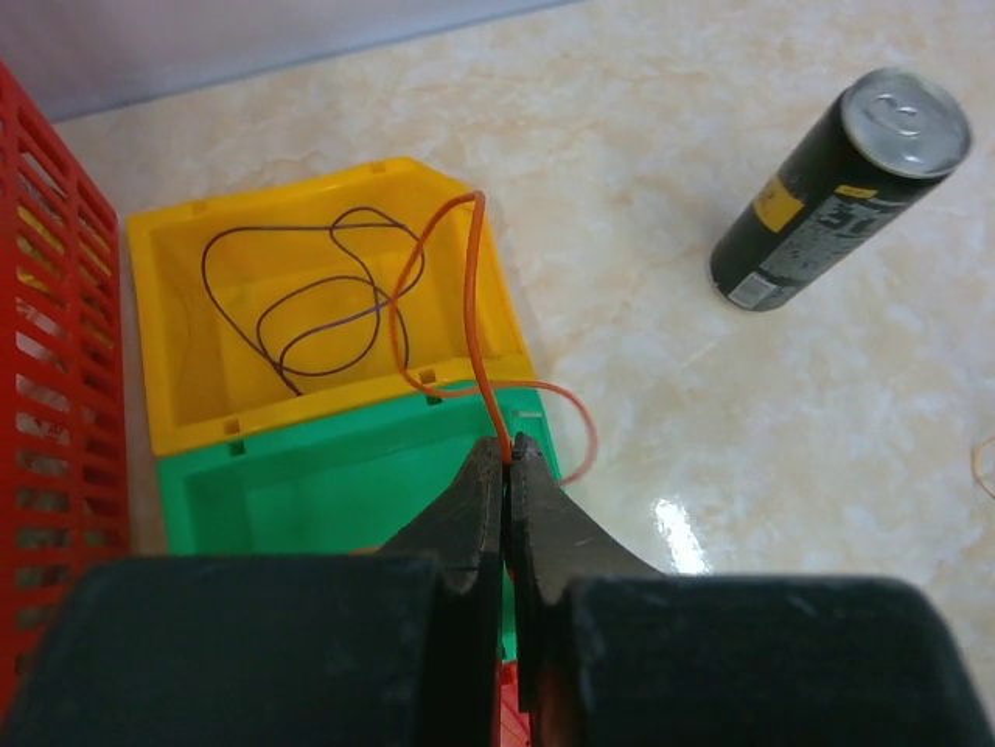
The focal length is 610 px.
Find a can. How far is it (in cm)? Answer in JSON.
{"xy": [893, 136], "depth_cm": 24.6}
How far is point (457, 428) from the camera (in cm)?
33.1
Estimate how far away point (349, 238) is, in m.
0.343
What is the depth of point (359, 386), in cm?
27.5
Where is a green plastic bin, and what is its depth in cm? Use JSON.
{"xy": [333, 483], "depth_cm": 33.8}
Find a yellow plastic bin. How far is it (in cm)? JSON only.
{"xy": [212, 389], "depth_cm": 32.0}
